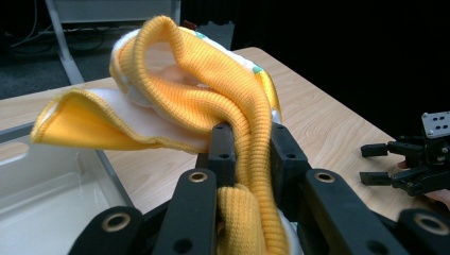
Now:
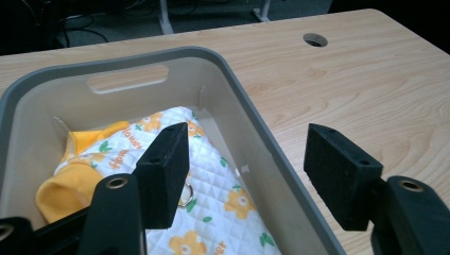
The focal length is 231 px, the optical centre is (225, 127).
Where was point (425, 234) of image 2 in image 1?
on the gripper
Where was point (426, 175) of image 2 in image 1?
hidden
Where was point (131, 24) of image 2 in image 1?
[22, 63]
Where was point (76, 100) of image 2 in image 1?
out of view
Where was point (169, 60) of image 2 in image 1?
[25, 135]
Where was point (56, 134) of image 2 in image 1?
out of view
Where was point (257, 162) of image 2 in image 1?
hidden
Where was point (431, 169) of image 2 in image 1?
hidden
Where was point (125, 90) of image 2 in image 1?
out of view
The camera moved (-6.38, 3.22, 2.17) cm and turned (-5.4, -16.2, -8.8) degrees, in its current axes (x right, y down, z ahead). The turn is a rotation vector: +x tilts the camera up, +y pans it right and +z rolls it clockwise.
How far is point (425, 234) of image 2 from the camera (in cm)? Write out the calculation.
Match in image 1: it moves with the camera, so can't triangulate
Depth by eye ≈ 4.9 cm
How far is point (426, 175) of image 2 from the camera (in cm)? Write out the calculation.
Match in image 1: hidden, so can't triangulate
Depth by eye ≈ 28.2 cm
